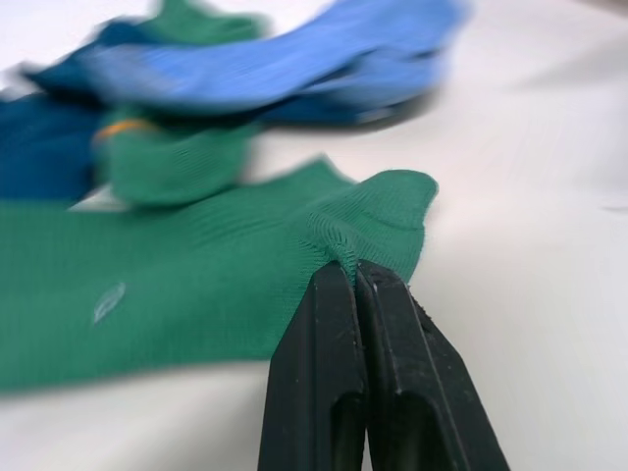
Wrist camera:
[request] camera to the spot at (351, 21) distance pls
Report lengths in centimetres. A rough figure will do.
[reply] That's 28 cm.
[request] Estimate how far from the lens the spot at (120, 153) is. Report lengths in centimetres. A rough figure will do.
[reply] Its depth is about 15 cm.
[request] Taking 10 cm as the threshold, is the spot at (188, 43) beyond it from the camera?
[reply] Yes.
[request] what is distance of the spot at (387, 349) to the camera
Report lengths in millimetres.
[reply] That's 62 mm.
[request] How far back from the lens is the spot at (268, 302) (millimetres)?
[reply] Around 117 mm.
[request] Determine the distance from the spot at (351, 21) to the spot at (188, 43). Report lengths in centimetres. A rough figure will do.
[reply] That's roughly 11 cm.
